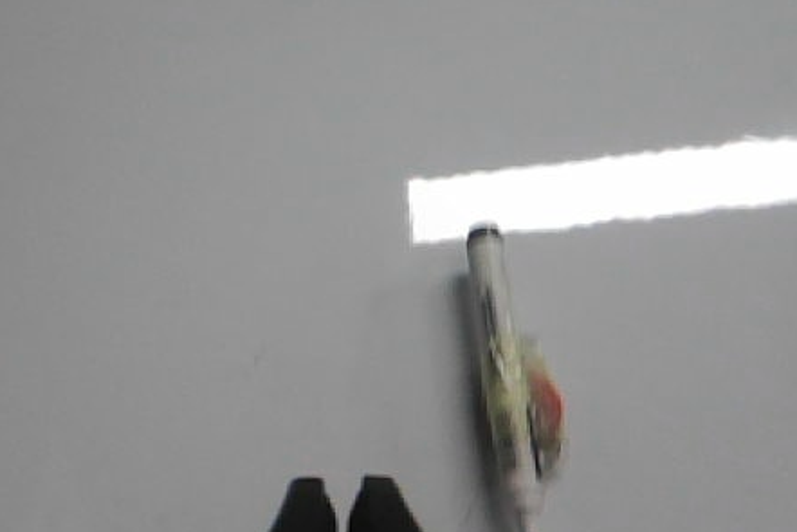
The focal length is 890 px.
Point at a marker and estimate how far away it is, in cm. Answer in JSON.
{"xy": [523, 401], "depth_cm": 32.7}
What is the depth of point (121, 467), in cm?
33.9
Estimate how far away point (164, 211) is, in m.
0.390
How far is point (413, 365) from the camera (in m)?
0.354
